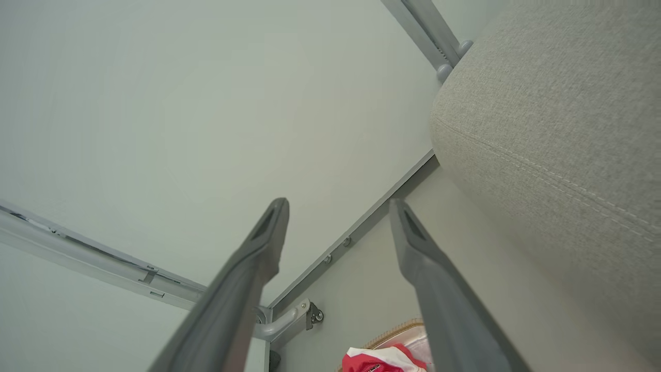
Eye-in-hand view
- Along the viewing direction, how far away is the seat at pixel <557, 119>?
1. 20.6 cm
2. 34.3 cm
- 1
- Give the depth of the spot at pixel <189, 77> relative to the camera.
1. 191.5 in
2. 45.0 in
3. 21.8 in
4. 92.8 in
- 3
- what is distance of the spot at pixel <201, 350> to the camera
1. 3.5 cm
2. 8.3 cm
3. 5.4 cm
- 3
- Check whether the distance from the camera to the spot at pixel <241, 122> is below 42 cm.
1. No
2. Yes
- 1
